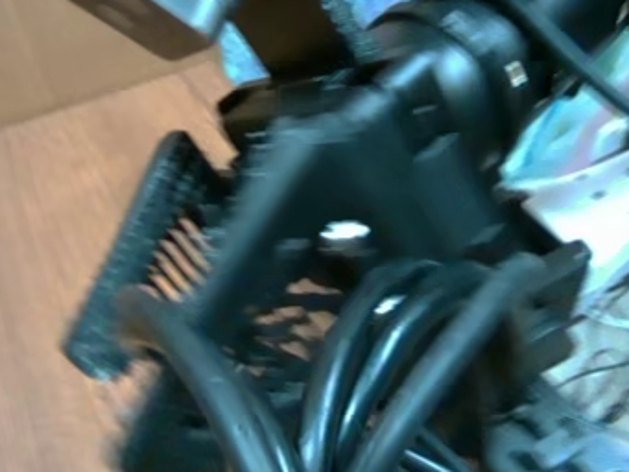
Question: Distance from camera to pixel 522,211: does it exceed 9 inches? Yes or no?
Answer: Yes

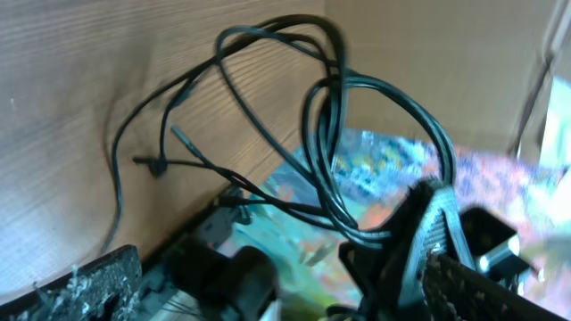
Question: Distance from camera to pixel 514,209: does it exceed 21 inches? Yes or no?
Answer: Yes

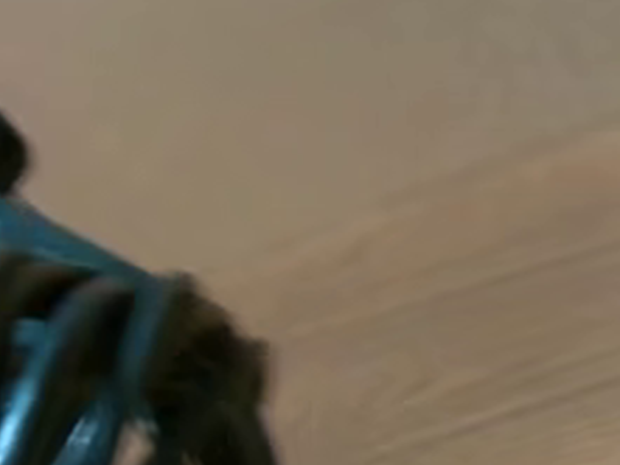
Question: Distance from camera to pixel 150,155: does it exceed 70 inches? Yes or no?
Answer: No

